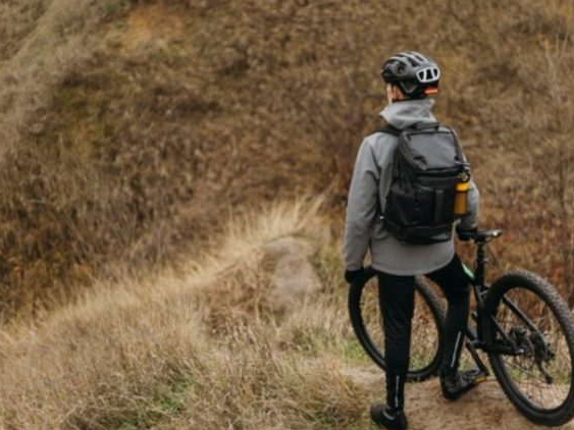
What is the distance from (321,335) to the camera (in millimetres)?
7263

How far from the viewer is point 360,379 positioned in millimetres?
5883

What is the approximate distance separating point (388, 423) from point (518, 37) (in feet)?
48.5

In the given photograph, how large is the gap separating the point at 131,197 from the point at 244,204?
8.57ft

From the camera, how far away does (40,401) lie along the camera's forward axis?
21.1ft

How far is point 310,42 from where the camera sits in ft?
65.9

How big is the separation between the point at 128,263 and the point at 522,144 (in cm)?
827

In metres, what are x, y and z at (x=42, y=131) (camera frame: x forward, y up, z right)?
(18.48, 2.06, -6.07)

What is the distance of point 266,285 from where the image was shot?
11511 millimetres

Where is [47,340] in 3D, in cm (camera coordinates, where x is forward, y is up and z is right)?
(1100, -187, -355)

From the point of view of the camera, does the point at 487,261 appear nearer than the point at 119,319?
Yes

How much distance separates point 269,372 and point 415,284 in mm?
1483

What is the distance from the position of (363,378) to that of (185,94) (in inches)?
577

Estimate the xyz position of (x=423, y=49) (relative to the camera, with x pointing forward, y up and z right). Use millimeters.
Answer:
(18709, 4173, 3443)

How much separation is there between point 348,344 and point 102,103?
1394 centimetres

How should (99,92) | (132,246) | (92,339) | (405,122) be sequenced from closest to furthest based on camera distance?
(405,122)
(92,339)
(132,246)
(99,92)

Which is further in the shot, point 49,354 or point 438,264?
point 49,354

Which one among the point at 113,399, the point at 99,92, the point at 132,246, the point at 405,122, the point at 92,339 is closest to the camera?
the point at 405,122

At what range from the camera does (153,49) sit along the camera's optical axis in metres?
20.5

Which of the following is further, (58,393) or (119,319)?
(119,319)

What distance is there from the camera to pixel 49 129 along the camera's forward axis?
18537 mm

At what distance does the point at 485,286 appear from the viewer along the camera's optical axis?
492cm

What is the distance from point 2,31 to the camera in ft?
73.0
